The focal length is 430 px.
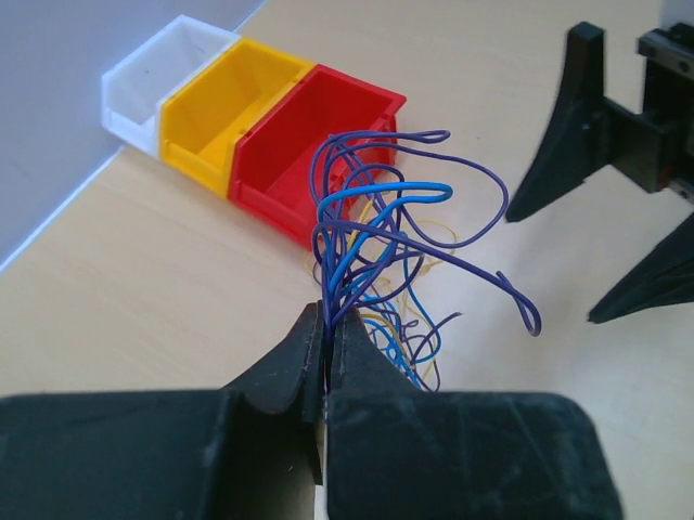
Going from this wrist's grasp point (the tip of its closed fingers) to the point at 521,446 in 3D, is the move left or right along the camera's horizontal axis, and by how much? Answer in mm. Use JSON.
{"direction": "right", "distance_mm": 18}

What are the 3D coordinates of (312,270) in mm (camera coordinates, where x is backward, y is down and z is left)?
(-441, 4, 39)

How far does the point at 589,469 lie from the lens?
0.099 ft

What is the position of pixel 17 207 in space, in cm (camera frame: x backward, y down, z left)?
(-49.5, -6.9, 39.2)

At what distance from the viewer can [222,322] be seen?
16.84 inches

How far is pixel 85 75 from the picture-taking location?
50.4 centimetres

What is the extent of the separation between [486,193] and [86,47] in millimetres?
492

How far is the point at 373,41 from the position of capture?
0.607m

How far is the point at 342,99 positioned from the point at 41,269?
0.403m

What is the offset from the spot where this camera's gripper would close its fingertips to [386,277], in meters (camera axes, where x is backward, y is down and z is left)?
(-0.275, -0.004, -0.042)

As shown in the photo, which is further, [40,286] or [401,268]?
[40,286]

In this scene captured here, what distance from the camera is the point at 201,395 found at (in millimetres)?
33

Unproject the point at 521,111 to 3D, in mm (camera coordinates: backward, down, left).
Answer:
(-504, -186, -204)

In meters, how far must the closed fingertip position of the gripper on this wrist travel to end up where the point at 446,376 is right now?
0.253

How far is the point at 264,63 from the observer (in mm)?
519

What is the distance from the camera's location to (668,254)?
197mm

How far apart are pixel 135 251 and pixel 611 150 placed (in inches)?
18.58

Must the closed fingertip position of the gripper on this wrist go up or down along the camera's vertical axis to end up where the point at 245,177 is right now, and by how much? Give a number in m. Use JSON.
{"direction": "up", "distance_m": 0.112}

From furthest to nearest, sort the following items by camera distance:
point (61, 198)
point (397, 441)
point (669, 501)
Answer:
point (61, 198) > point (669, 501) > point (397, 441)

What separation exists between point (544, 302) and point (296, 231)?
246 mm

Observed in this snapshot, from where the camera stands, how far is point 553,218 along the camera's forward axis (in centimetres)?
43.0

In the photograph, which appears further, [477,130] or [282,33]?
[282,33]

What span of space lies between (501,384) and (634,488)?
0.116 meters

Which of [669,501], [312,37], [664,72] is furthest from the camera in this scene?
[312,37]

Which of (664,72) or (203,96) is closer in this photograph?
(664,72)

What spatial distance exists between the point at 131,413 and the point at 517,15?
2.326 ft

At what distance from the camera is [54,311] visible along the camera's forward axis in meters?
0.463
